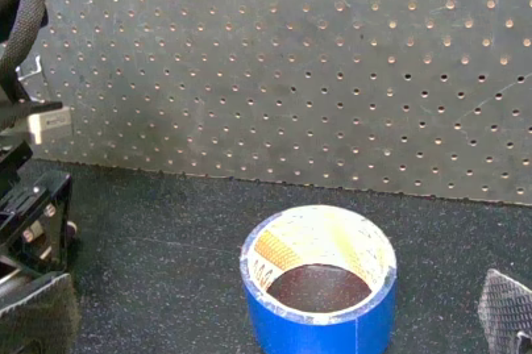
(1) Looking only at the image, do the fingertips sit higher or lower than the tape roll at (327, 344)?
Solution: The fingertips are higher in the image.
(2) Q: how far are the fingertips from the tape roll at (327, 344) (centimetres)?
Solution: I estimate 14.5 cm.
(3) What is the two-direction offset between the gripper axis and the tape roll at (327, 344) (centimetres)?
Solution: It's 2.3 cm right and 12.2 cm down.
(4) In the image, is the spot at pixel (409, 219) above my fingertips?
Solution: Yes.
